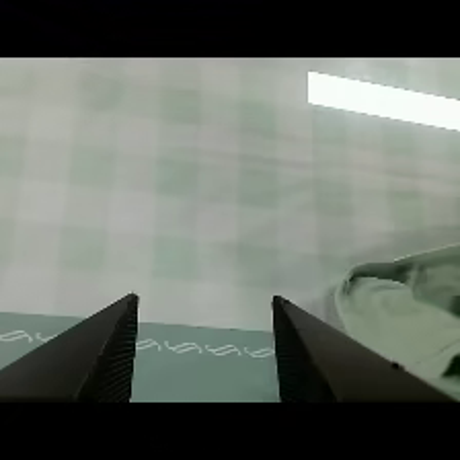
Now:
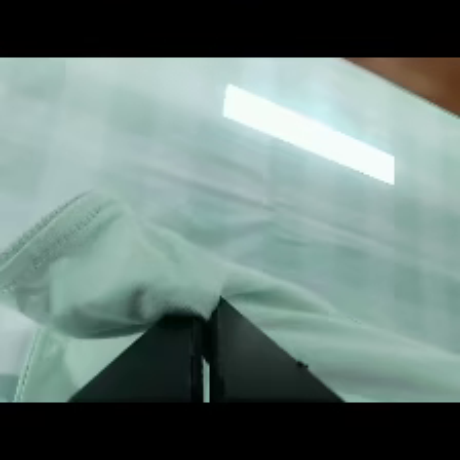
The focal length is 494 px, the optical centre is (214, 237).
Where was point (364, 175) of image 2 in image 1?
[409, 119]
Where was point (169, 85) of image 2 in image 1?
[207, 75]
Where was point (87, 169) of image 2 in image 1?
[145, 158]
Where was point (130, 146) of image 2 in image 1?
[179, 133]
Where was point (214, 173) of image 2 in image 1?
[257, 143]
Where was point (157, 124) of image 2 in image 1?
[200, 110]
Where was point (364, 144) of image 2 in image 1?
[406, 90]
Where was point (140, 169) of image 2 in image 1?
[190, 151]
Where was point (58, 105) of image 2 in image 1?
[115, 111]
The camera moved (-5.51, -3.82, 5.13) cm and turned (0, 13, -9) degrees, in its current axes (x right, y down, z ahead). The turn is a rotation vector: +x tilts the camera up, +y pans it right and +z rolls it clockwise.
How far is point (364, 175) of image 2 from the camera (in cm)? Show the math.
In image 1: (409, 119)
Lens distortion: small
With the camera's turn undone = (409, 119) rotated by (0, -13, 9) degrees = (303, 148)
Shift in x = 303 - 364 = -61 px
Pixels from centre = 303 - 214 = 89 px
Depth = (focal length * move right - pixels from centre * move ahead) / shift = (494 * (-5.51) - 89 * 5.13) / (-61) = (-2721.94 - 456.57) / (-61) = -3178.51 / (-61) = 52.1 cm
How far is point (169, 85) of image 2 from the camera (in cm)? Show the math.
In image 1: (207, 75)
Lens distortion: small
With the camera's turn undone = (207, 75) rotated by (0, -13, 9) degrees = (120, 63)
Shift in x = 120 - 169 = -49 px
Pixels from centre = 120 - 214 = -94 px
Depth = (focal length * move right - pixels from centre * move ahead) / shift = (494 * (-5.51) - (-94) * 5.13) / (-49) = (-2721.94 - (-482.22)) / (-49) = -2239.72 / (-49) = 45.7 cm
